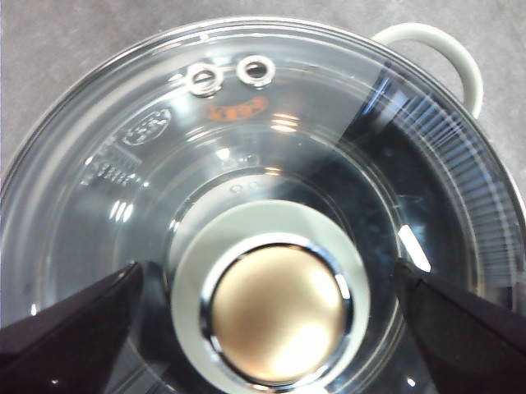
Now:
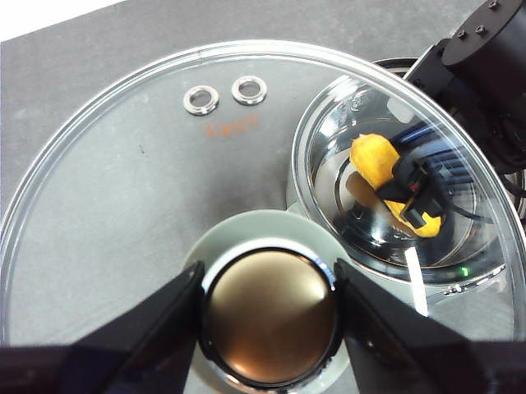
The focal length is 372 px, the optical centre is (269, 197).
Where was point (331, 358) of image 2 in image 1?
moved
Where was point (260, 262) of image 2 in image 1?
moved
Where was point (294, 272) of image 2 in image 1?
moved
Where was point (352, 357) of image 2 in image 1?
on the gripper
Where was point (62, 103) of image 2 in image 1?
out of view
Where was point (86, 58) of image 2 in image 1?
out of view
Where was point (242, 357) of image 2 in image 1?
moved
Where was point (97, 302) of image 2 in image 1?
out of view
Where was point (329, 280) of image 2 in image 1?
moved
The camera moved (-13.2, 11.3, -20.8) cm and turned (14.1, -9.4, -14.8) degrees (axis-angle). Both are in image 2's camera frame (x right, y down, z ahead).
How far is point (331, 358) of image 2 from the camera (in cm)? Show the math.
In image 1: it moved, so can't triangulate
Depth by eye ~ 10.8 cm
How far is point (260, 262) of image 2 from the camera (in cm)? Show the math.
In image 1: it moved, so can't triangulate
Depth by eye ~ 11.0 cm
